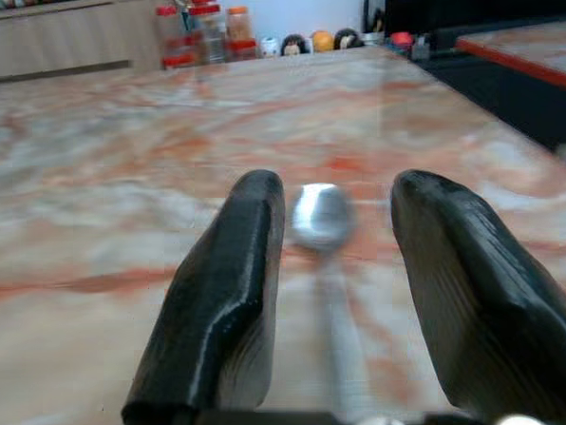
Tell me the distance from the viewpoint to the spot at pixel 132,317. Round it.
=> I'd say 0.19 m.
Which sits closer to the camera, the spot at pixel 230,106 or the spot at pixel 373,367, in this frame?
=> The spot at pixel 373,367, I think.
Is the distance from the camera to the spot at pixel 462,229 smaller than the distance from the camera to the spot at pixel 347,362? Return a boolean.
=> true
In this picture, how far from the camera is the spot at pixel 315,405? Round it.
=> 0.14 m.
Guess how far the spot at pixel 334,176 is from the lens. Round it.
=> Roughly 0.31 m from the viewpoint.
Tell me how far it is between the spot at pixel 462,229 and the spot at pixel 373,367. Round it.
=> That's roughly 0.10 m.
